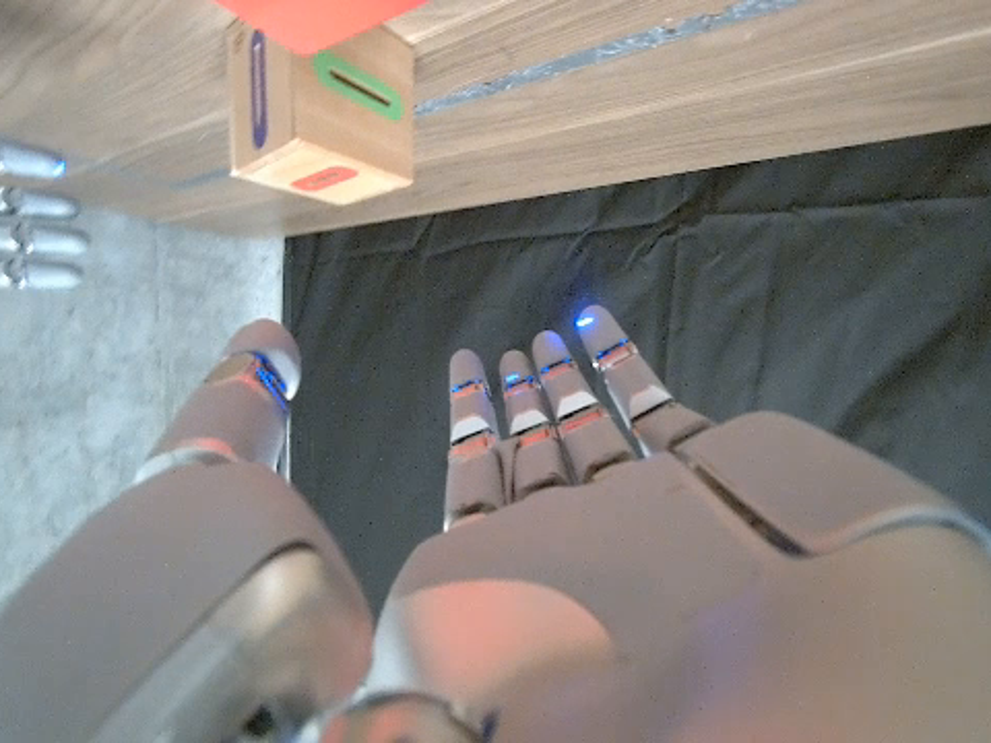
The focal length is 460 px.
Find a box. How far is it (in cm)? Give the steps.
Location: (325, 104)
Opposite edges: (232, 111), (412, 114)
Size in pixels = √((412 - 232)² + (114 - 111)²) = 180 px
True size ≈ 11.5 cm
Depth = focal length · true size / size in pixels = 460 · 11.5 / 180 = 29.4 cm
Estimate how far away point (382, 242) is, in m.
0.821
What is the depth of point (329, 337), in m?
0.917
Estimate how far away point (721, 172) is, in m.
0.563
